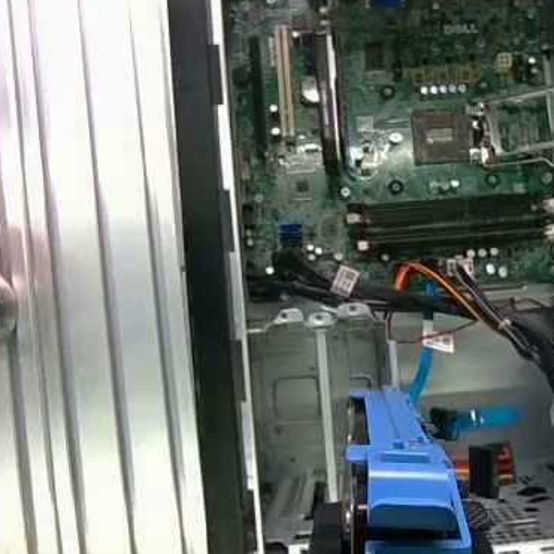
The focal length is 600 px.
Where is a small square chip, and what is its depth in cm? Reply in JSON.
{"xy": [442, 130], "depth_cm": 45.6}
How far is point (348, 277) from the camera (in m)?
0.380
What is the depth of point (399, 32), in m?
0.459
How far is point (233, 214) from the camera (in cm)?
30.1
